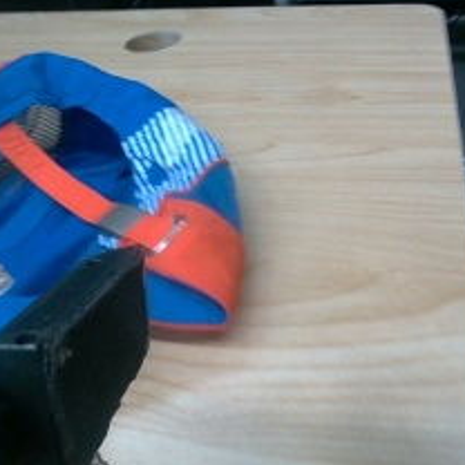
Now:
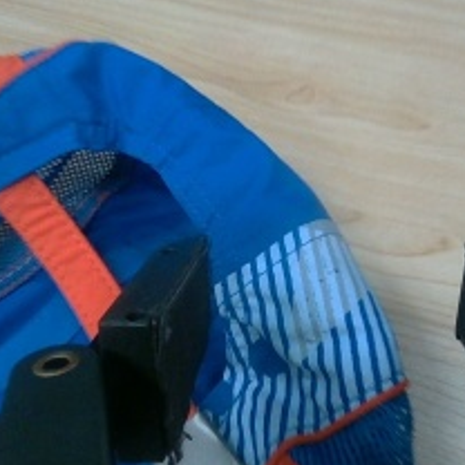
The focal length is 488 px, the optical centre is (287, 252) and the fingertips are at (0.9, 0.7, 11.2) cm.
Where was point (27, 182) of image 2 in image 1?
[8, 125]
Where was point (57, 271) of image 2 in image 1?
[31, 174]
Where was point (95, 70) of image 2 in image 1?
[42, 66]
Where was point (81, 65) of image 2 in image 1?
[34, 64]
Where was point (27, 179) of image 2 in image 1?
[8, 124]
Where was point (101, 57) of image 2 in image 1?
[45, 60]
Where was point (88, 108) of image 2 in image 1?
[40, 83]
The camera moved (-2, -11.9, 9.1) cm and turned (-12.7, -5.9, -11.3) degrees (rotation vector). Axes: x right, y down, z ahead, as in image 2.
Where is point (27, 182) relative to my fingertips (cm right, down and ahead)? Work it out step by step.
In image 1: (8, 125)
Lens distortion: small
Corrected for the turn = (8, 125) rotated by (12.7, 5.9, 11.3) degrees = (89, -41)
Disparity in y = -41 − 182 = -223 px
Pixels from centre = -41 − 252 = -293 px
Depth = (focal length × move down − pixels from centre × move ahead) / disparity = (488 × (-11.9) − (-293) × 9.1) / (-223) = (-5807.2 − (-2666.3)) / (-223) = -3140.9 / (-223) = 14.1 cm
Right of the camera = (x − centre x) × depth / focal length = (27 − 287) × 14.1 / 488 = -7.5 cm
Down from the camera = (y − centre y) × depth / focal length = (182 − 252) × 14.1 / 488 = -2.0 cm
From the fingertips = (right, down, depth) − fingertips = (-7.5, -2.0, 14.1) − (0.9, 0.7, 11.2) = (-8.4, -2.7, 2.9) cm
Would the fingertips close on that exact spot? no
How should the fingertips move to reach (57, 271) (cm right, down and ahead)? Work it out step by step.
In image 1: (31, 174)
Lens distortion: small
Corrected for the turn = (31, 174) rotated by (12.7, 5.9, 11.3) degrees = (107, 18)
Disparity in y = 18 − 271 = -253 px
Pixels from centre = 18 − 252 = -234 px
Depth = (focal length × move down − pixels from centre × move ahead) / disparity = (488 × (-11.9) − (-234) × 9.1) / (-253) = (-5807.2 − (-2129.4)) / (-253) = -3677.8 / (-253) = 14.5 cm
Right of the camera = (x − centre x) × depth / focal length = (57 − 287) × 14.5 / 488 = -6.8 cm
Down from the camera = (y − centre y) × depth / focal length = (271 − 252) × 14.5 / 488 = 0.6 cm
From the fingertips = (right, down, depth) − fingertips = (-6.8, 0.6, 14.5) − (0.9, 0.7, 11.2) = (-7.7, -0.1, 3.3) cm
Would the fingertips close on that exact spot? no
